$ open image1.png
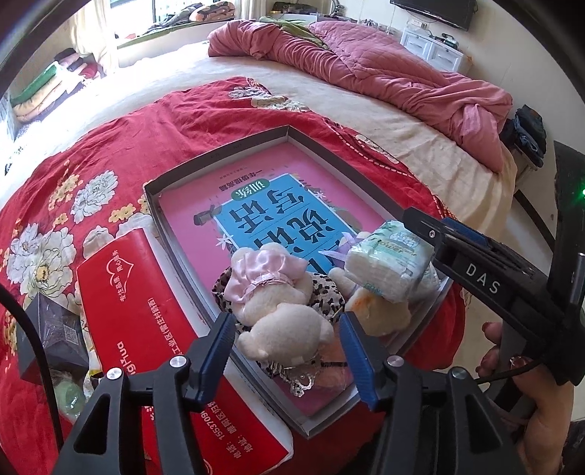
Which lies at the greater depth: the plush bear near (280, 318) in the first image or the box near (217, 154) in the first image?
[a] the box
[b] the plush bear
[a] the box
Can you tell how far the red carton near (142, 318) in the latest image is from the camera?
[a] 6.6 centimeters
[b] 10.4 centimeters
[b] 10.4 centimeters
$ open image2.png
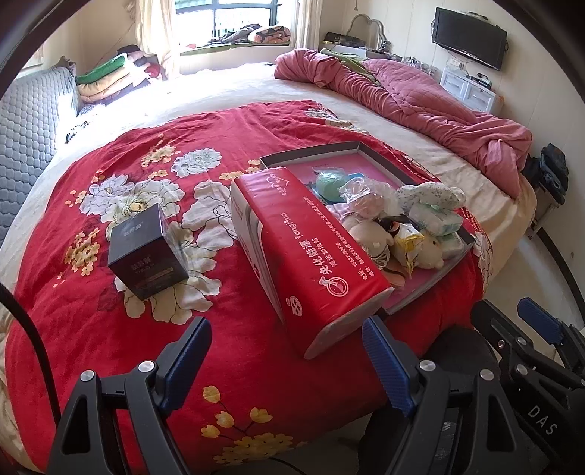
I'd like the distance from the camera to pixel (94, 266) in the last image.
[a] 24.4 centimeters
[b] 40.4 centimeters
[a] 24.4 centimeters
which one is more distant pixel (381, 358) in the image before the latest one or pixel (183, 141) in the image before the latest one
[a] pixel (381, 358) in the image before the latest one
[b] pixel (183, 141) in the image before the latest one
[b] pixel (183, 141) in the image before the latest one
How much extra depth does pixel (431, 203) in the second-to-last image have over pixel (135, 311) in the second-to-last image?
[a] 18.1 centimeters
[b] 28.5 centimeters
[a] 18.1 centimeters
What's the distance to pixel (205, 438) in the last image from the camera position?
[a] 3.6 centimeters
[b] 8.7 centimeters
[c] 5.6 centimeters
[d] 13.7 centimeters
[d] 13.7 centimeters
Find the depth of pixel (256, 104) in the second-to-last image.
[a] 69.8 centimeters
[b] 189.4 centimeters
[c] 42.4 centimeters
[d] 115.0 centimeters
[c] 42.4 centimeters
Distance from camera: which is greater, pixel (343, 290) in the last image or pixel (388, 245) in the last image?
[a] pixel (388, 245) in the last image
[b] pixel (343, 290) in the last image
[a] pixel (388, 245) in the last image
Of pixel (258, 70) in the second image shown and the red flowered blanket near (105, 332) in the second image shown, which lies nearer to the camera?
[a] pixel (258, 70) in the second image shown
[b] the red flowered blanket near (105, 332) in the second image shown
[b] the red flowered blanket near (105, 332) in the second image shown
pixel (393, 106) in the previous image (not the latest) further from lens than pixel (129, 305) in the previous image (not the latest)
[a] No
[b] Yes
[b] Yes
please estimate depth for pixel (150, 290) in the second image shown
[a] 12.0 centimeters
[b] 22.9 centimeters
[b] 22.9 centimeters
